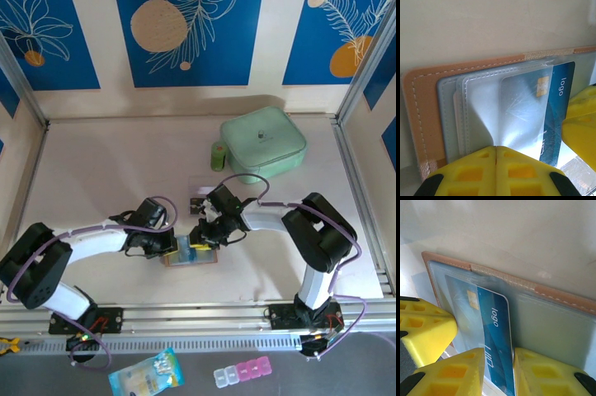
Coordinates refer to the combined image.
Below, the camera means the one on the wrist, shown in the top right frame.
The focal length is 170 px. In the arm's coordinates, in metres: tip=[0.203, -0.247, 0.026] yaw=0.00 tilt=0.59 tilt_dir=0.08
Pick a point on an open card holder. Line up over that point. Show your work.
Open card holder: pixel (419, 104)
Going straight down, the gripper lands at: (484, 142)
Gap right in the picture ≈ -0.031 m
Gap up in the picture ≈ 0.037 m
Picture right, in the arm's axes = (cos(yaw), sin(yaw)) = (cos(0.00), sin(0.00)) = (1.000, 0.000)
Picture up, in the arm's axes = (-sin(yaw), cos(yaw)) = (0.000, 1.000)
Move = gap right · picture right + gap up · picture up = -0.031 · (1.000, 0.000) + 0.037 · (0.000, 1.000) = (-0.031, 0.037) m
Goal = tip + move = (0.203, -0.247) + (-0.031, 0.037) = (0.172, -0.210) m
Length of the move = √((-0.031)² + 0.037²) = 0.048 m
Lined up before moving (within 0.02 m)? 0.048 ≥ 0.02, so no
